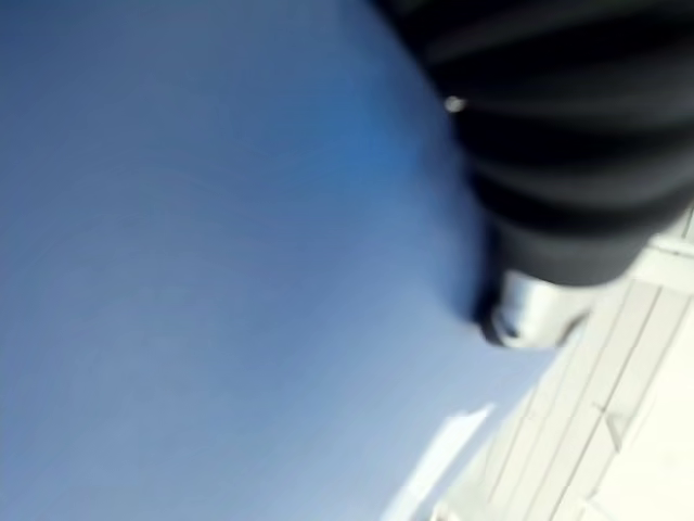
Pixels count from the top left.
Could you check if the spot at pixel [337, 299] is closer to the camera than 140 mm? Yes.
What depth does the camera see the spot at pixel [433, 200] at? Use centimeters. 7.1 cm.
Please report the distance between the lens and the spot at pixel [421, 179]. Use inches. 2.6 in.
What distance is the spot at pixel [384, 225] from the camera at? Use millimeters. 68 mm.
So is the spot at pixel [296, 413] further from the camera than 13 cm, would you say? No.
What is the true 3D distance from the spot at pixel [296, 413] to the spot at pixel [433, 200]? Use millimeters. 61 mm.
